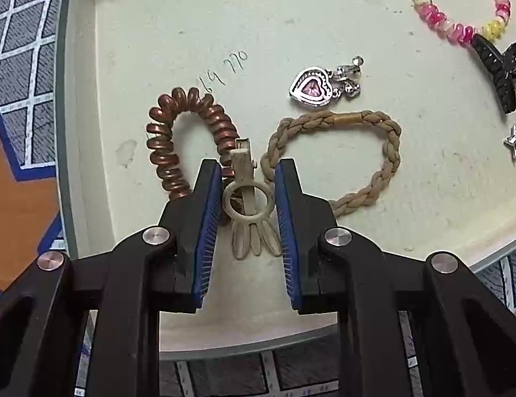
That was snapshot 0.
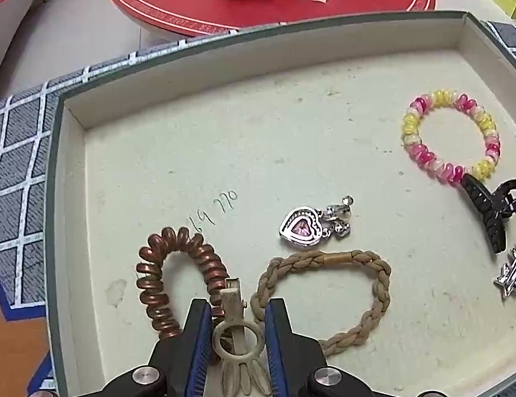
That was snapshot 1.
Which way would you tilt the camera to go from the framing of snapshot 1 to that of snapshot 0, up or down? Down.
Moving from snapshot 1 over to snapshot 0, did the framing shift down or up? Down.
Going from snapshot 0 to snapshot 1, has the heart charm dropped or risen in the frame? Dropped.
